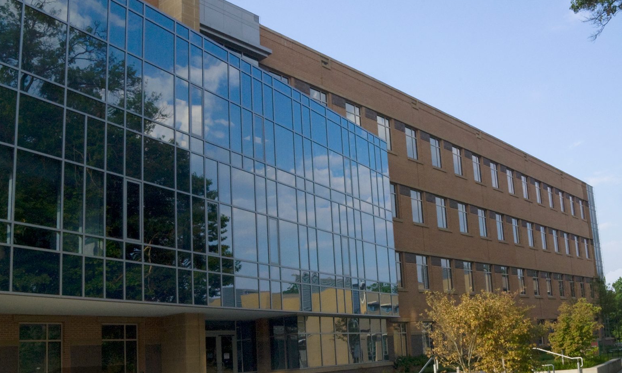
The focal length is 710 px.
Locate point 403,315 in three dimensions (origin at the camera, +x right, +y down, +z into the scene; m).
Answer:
(5.00, 6.96, 38.18)

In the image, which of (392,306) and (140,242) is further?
(392,306)

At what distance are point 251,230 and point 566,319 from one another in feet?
42.8

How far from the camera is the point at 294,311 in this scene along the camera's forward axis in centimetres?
2723

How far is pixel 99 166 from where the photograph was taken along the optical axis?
19.9m

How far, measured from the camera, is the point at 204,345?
25289mm

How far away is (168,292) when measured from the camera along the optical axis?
2145 cm

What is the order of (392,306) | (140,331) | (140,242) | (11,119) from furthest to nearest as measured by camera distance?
1. (392,306)
2. (140,331)
3. (140,242)
4. (11,119)

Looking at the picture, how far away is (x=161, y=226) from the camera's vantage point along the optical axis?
21737 millimetres

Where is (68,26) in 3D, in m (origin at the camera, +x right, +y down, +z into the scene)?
(-6.86, -4.52, 19.89)

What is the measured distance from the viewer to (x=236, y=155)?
25678 millimetres

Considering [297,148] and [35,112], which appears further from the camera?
[297,148]

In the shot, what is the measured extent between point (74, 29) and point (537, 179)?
47991 millimetres

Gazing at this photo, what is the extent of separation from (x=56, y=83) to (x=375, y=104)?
2409 centimetres

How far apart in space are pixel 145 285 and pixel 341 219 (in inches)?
510

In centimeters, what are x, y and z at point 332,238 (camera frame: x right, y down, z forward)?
(94, 224, 3085)

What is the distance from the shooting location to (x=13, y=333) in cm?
2109

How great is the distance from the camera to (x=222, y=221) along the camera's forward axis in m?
24.2

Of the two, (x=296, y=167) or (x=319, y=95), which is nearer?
(x=296, y=167)

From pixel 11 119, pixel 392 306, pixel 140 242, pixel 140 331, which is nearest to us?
pixel 11 119

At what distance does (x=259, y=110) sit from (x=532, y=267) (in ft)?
113

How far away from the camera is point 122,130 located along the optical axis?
21.0 metres

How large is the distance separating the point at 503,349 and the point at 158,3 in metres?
18.4
